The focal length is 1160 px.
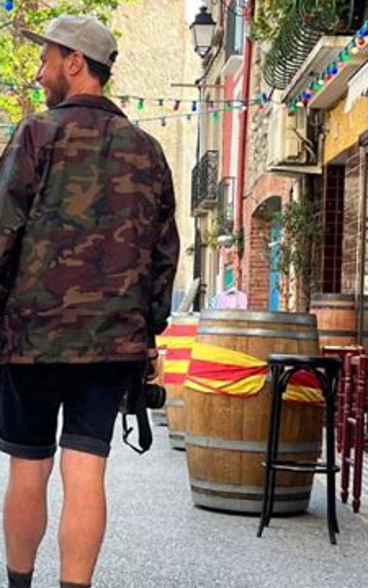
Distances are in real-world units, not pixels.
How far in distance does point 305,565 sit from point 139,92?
3090cm

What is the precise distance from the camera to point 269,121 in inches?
555

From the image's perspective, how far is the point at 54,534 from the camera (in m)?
5.04

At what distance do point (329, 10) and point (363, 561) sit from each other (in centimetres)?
596

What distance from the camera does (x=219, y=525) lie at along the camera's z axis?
5387 mm

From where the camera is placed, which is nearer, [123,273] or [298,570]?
[123,273]

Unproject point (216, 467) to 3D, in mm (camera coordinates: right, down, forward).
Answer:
(156, 836, 5604)

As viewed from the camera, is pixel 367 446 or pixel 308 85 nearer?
pixel 367 446

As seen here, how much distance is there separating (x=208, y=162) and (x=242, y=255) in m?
6.29

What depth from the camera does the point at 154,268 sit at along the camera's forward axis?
3354mm

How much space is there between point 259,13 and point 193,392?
6.40 meters

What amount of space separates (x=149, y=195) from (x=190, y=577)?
5.36 ft

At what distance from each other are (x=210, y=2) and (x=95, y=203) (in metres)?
23.7

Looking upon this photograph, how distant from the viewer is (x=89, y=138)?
10.5ft

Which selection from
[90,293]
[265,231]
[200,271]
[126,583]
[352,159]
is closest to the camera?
[90,293]

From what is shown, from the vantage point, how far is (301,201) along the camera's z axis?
12.7m

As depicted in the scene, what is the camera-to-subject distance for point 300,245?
40.4 ft

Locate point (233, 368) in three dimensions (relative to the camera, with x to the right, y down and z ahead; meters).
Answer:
(0.23, 0.35, 5.51)

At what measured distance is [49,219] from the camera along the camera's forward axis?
3.18 metres

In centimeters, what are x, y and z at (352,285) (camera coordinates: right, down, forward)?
(155, -8, 1084)

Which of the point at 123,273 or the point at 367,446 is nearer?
the point at 123,273

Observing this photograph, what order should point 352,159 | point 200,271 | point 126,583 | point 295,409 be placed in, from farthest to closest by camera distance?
1. point 200,271
2. point 352,159
3. point 295,409
4. point 126,583

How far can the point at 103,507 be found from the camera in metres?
3.23
